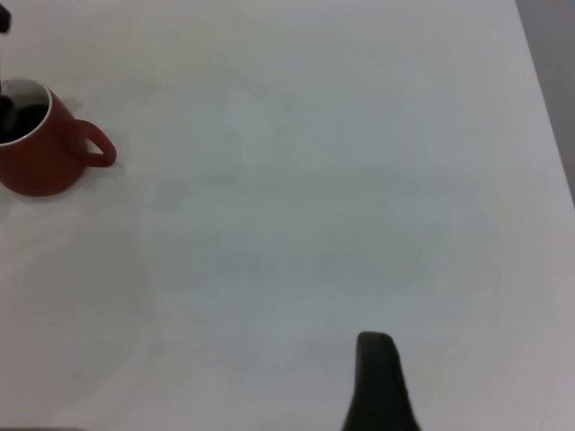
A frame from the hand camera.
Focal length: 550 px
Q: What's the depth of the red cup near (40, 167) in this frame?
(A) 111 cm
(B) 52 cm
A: B
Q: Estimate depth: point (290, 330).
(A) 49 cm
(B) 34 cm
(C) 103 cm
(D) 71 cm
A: A
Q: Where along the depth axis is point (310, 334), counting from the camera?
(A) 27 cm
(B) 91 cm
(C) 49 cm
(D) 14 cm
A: C
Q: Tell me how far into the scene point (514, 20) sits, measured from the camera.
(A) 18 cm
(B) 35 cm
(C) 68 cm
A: C
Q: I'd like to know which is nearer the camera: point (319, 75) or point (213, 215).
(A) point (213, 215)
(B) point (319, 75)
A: A
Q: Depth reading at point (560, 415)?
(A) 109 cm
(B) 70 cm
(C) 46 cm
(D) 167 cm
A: C
